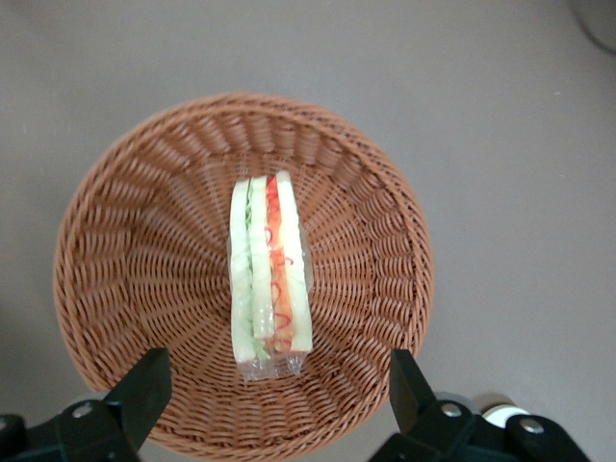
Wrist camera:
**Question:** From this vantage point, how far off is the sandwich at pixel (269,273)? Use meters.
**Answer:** 0.241

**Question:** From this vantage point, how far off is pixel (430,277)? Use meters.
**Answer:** 0.299

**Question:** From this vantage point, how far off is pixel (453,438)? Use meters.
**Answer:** 0.093

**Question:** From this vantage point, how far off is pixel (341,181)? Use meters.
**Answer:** 0.324

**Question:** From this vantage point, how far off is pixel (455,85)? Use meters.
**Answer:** 0.345

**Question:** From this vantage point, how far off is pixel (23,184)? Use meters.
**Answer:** 0.318

